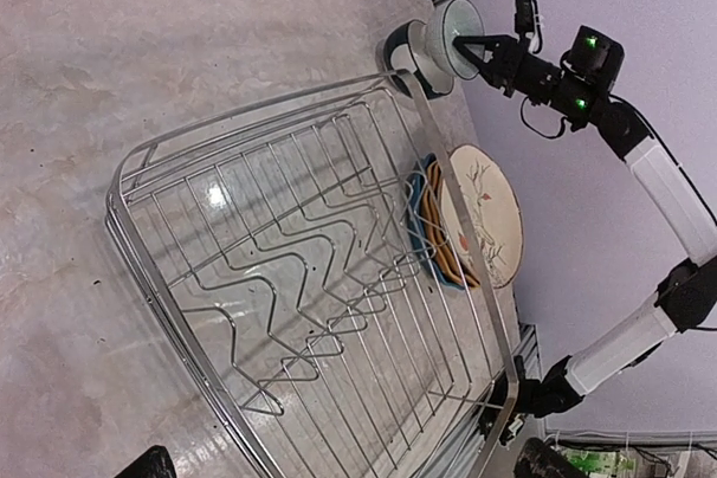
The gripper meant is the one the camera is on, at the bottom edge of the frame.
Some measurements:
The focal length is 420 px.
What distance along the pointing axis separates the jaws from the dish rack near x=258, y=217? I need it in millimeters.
284 millimeters ahead.

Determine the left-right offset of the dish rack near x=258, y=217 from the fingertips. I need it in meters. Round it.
Just about 0.07 meters left.

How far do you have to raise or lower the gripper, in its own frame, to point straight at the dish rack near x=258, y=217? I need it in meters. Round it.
It's 0.04 meters down in the gripper's frame.

